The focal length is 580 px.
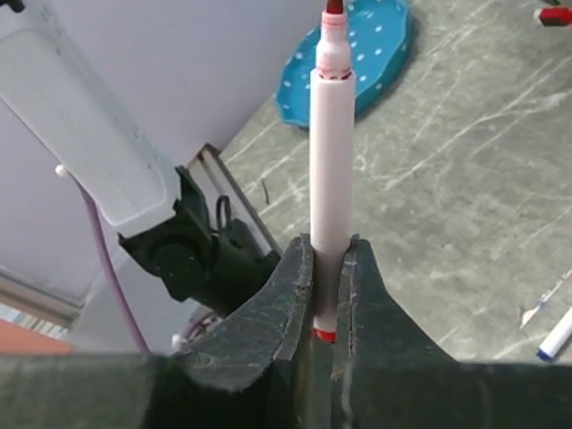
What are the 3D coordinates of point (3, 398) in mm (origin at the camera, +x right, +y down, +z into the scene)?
(-16, 10, 35)

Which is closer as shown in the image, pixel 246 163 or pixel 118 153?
pixel 118 153

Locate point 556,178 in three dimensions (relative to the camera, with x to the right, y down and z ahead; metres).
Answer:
(0.199, -0.026, 0.407)

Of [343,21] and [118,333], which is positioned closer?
[343,21]

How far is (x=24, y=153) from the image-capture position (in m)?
0.751

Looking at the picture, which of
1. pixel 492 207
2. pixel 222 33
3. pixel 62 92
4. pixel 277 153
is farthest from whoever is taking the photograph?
pixel 222 33

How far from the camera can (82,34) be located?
2.327 ft

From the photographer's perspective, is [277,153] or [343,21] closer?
[343,21]

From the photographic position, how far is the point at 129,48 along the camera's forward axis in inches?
28.84

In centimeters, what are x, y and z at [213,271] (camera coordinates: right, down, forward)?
(-6.3, 5.0, 53.4)

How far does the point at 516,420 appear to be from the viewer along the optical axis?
1.23 inches

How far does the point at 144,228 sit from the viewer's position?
484mm

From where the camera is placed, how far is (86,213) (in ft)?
2.679

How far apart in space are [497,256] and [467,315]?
0.158 feet

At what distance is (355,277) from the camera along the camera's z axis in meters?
0.111

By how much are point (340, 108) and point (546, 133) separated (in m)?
0.373

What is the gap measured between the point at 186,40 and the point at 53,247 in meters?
0.330

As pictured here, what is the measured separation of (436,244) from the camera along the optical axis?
45.7 centimetres

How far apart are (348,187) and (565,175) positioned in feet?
1.104

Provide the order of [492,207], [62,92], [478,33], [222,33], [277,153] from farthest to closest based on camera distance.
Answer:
[222,33] → [277,153] → [478,33] → [492,207] → [62,92]

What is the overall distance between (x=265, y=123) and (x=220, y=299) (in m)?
0.285

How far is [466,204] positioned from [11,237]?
60.3 centimetres

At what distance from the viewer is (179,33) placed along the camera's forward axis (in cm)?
74.2
